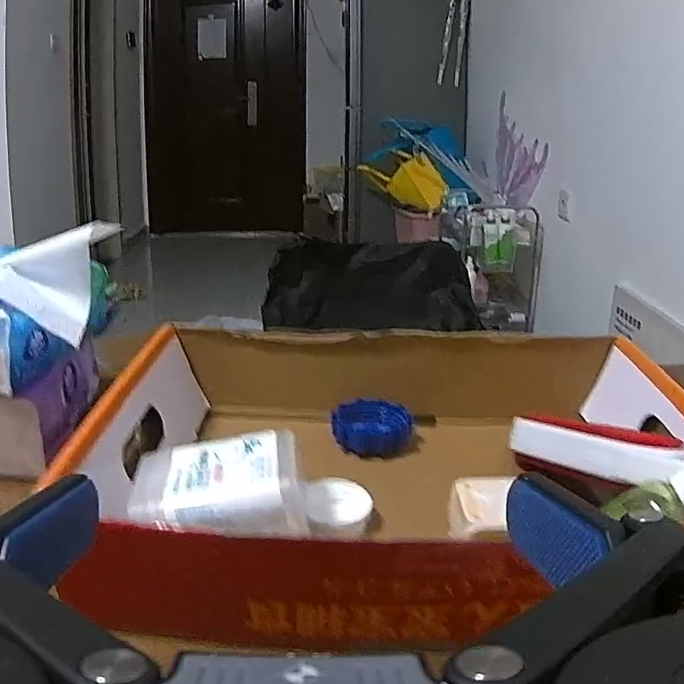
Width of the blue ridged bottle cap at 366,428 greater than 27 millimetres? Yes
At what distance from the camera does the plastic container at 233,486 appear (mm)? 286 millimetres
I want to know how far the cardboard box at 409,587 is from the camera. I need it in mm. 231 millimetres
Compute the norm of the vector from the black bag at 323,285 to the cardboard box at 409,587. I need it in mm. 1266 millimetres
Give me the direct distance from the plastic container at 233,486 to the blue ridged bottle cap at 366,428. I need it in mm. 143 millimetres
